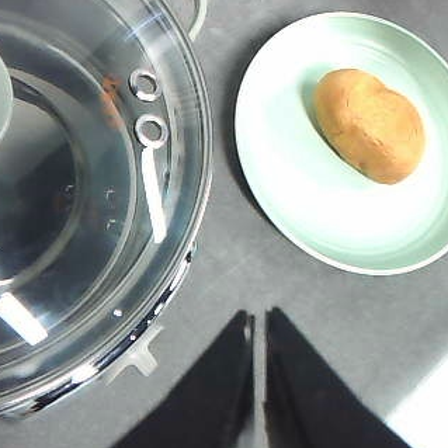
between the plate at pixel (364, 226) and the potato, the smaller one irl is the potato.
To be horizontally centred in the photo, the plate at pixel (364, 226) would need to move left.
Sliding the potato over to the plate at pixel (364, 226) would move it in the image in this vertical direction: down.
